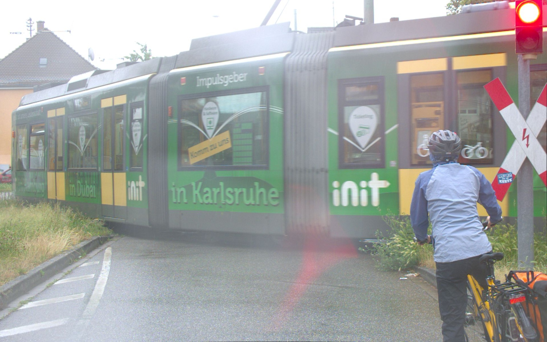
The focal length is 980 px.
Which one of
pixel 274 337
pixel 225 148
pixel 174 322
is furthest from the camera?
pixel 225 148

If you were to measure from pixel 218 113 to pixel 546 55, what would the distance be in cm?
564

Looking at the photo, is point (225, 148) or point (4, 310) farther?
point (225, 148)

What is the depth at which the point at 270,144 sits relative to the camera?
48.6 feet

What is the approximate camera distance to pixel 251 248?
615 inches

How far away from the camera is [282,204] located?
1470cm

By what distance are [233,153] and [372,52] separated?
3055mm

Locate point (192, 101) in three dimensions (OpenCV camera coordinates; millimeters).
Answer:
(-1320, -1103, 16333)

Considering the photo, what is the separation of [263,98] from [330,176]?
68.3 inches

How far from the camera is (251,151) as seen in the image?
49.9 feet

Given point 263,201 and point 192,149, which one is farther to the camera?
point 192,149

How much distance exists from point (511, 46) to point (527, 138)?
3.11 meters

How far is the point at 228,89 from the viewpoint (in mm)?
15649

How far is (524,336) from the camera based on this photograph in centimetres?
569

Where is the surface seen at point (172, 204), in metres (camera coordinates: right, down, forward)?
(-1.71, 0.63, 16.77)

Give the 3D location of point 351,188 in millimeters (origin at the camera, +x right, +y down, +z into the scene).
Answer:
(1136, 297, 13863)

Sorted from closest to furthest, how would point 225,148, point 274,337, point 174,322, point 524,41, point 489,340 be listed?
1. point 489,340
2. point 274,337
3. point 174,322
4. point 524,41
5. point 225,148

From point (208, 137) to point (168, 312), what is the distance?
713 centimetres

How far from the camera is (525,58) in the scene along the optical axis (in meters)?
12.5

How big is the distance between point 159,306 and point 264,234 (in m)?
5.30

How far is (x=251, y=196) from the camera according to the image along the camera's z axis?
15247 millimetres

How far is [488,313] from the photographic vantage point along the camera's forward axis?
6157mm

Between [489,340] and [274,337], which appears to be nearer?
[489,340]
